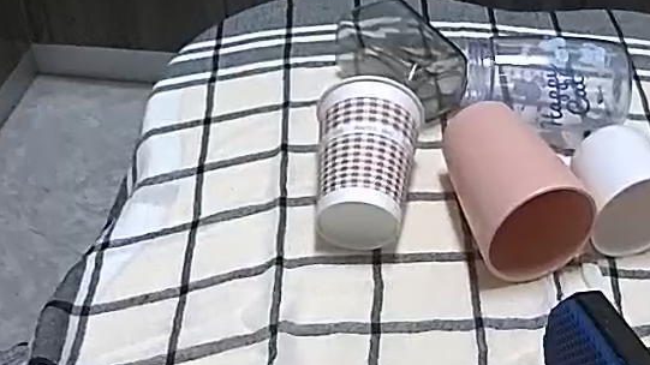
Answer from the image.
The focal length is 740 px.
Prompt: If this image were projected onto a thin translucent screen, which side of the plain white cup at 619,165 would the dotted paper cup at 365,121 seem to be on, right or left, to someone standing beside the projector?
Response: left

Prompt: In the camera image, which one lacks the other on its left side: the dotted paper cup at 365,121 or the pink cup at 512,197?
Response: the dotted paper cup

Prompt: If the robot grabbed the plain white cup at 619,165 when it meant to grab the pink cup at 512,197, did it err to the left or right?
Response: right

